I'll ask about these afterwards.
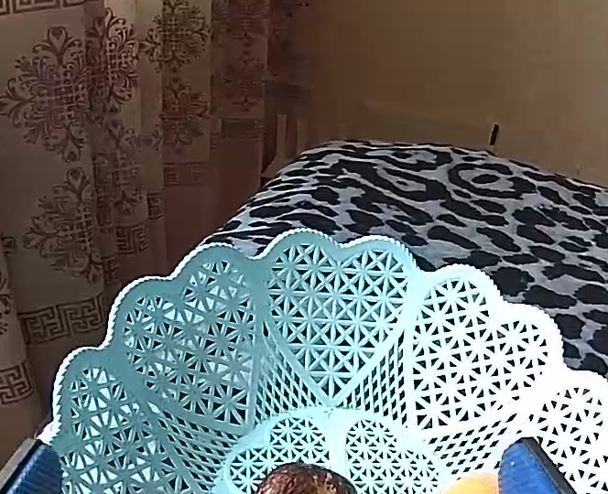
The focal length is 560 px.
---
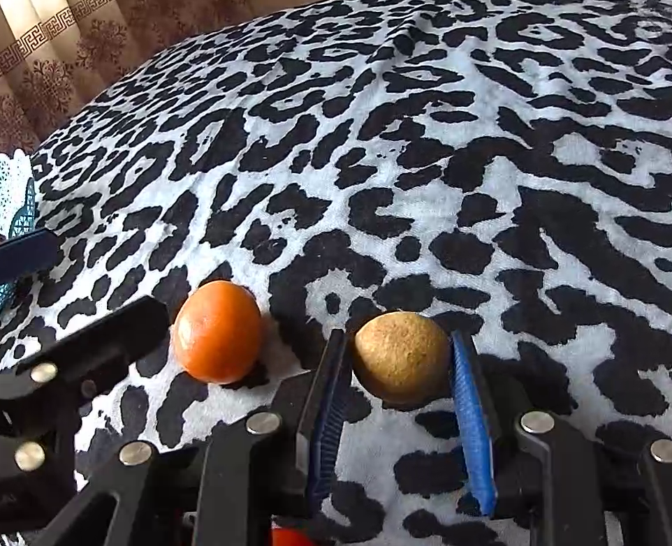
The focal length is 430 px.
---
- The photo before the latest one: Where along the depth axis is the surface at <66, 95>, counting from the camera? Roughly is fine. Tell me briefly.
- Depth: 54 centimeters.
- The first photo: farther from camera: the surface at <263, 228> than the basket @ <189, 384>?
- Yes
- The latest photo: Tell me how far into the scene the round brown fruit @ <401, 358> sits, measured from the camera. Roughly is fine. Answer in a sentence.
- I'd estimate 11 centimeters.
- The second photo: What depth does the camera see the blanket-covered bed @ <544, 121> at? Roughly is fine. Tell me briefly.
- About 20 centimeters from the camera.
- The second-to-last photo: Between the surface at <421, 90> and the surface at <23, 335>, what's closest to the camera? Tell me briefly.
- Looks like the surface at <23, 335>.
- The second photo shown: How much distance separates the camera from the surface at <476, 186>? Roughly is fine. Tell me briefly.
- About 19 centimeters.
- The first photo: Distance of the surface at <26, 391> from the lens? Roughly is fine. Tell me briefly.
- Roughly 57 centimeters.
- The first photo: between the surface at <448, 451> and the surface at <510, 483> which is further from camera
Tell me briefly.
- The surface at <448, 451>, I'd say.
